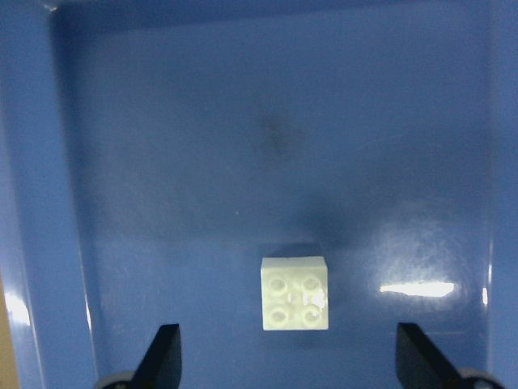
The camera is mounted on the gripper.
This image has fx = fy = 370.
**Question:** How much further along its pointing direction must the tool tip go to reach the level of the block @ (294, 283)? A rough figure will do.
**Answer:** 1 in.

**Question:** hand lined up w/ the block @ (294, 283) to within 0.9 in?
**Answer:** Yes.

